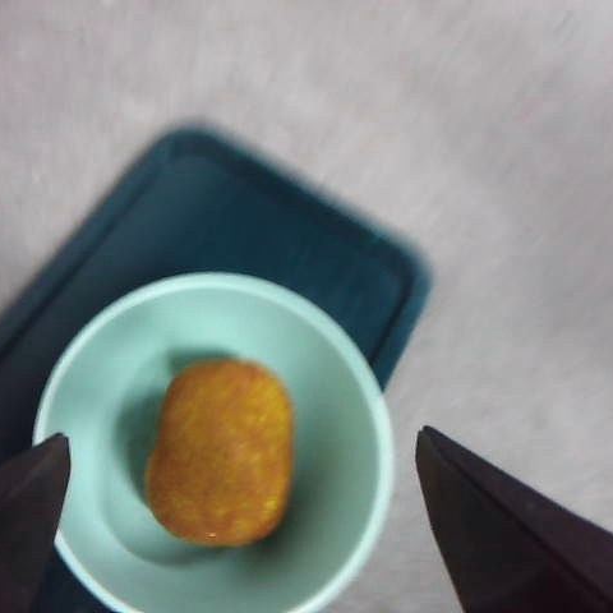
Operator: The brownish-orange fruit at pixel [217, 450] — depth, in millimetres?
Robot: The range from the camera to the brownish-orange fruit at pixel [217, 450] is 208 mm.
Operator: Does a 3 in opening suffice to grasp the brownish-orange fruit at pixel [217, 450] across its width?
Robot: Yes.
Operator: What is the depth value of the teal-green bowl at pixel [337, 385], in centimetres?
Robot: The teal-green bowl at pixel [337, 385] sits 22.9 cm from the camera.
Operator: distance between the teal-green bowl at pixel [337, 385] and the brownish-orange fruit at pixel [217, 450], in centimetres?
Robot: Measured point to point, the teal-green bowl at pixel [337, 385] and the brownish-orange fruit at pixel [217, 450] are 5.5 cm apart.
